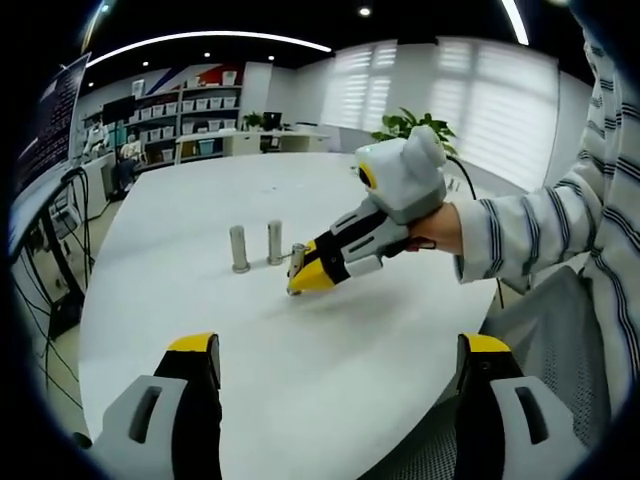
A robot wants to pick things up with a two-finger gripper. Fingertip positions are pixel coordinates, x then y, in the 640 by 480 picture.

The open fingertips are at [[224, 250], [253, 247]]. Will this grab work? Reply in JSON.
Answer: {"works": true}

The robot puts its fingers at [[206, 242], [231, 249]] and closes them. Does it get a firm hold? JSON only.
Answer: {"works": false, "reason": "finger_hits_object"}

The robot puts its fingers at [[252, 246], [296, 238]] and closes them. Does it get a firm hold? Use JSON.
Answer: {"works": true}

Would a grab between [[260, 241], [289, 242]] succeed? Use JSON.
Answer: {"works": true}

